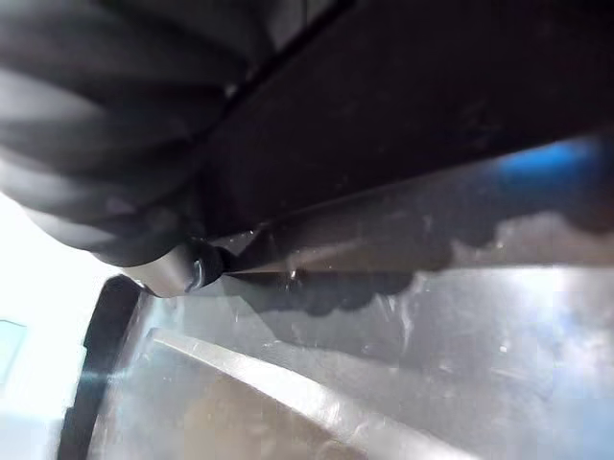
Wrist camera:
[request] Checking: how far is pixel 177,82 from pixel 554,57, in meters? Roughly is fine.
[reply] 0.08 m
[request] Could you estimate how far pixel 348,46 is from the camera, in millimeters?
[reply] 67 mm
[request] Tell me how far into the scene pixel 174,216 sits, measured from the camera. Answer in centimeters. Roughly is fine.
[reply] 8 cm
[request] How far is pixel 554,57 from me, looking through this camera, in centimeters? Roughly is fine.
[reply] 6 cm
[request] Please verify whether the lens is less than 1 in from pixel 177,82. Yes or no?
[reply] No
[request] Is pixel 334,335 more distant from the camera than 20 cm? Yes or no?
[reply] No
